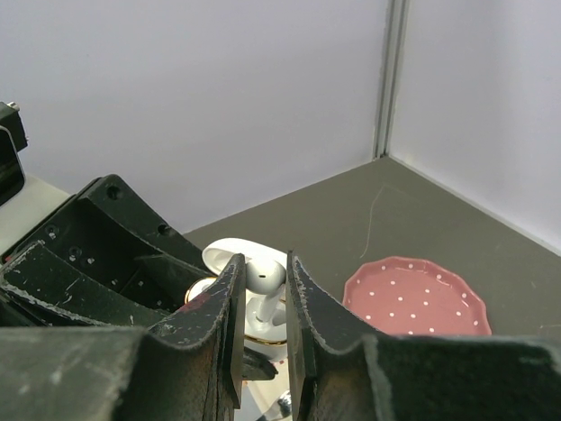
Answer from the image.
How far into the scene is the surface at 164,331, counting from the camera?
approximately 2.9 inches
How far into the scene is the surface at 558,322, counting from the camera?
approximately 19.1 inches
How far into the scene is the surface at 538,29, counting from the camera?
approximately 20.9 inches
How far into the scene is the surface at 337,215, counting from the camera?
approximately 27.5 inches
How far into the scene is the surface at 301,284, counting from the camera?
approximately 4.2 inches
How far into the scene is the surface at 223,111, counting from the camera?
approximately 25.6 inches
